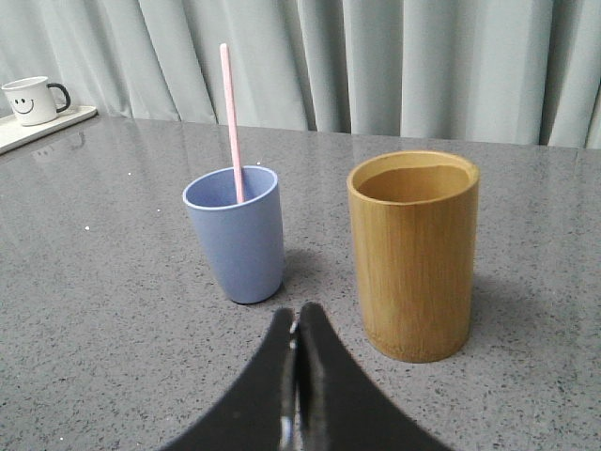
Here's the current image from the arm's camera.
Q1. Can you tell me whether point [557, 325] or point [573, 166] is closer to the camera? Answer in a sentence.
A1. Weighing point [557, 325] against point [573, 166] for camera distance, the nearer is point [557, 325].

Q2. Q: distance between point [341, 126] and point [573, 166]? Answer in a sentence.
A2. The estimated distance from point [573, 166] to point [341, 126] is 35.7 centimetres.

Q3. Find the distance between point [537, 371] and point [557, 325]. Answer in a sentence.
A3. The distance from point [537, 371] to point [557, 325] is 5.0 centimetres.

Q4. Point [326, 113] to point [304, 373], how far? Answer in a sentence.
A4. Going straight from point [326, 113] to point [304, 373] covers 70.7 centimetres.

Q5. From where the camera stands, is point [326, 113] or point [227, 247] closer? Answer in a sentence.
A5. In this photo, of point [326, 113] and point [227, 247], the one closer to the camera is point [227, 247].

Q6. Is point [341, 126] further away from the camera than point [304, 373]? Answer yes or no.
A6. Yes

